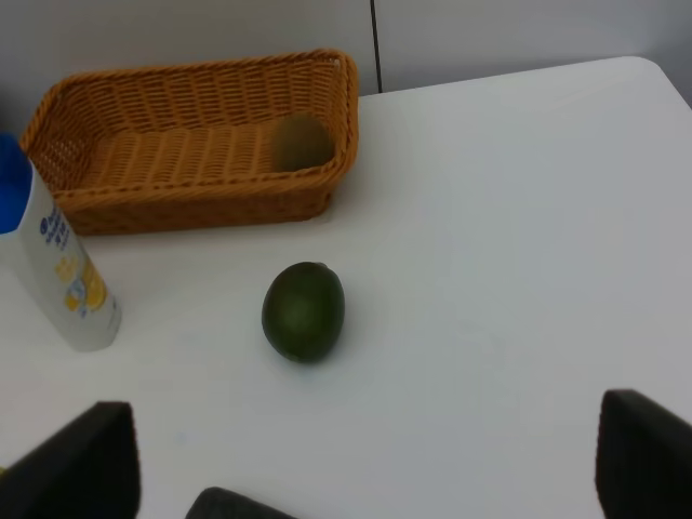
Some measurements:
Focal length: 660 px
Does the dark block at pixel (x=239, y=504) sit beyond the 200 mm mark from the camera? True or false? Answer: True.
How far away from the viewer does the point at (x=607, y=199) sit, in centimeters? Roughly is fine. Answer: Approximately 53 cm.
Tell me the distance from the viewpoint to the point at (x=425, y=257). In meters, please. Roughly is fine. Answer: Approximately 0.51 m.
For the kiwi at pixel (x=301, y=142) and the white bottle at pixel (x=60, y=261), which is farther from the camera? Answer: The kiwi.
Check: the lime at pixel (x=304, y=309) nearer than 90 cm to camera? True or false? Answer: True.
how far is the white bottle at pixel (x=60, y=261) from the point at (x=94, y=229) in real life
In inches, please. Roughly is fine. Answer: Approximately 5 in.
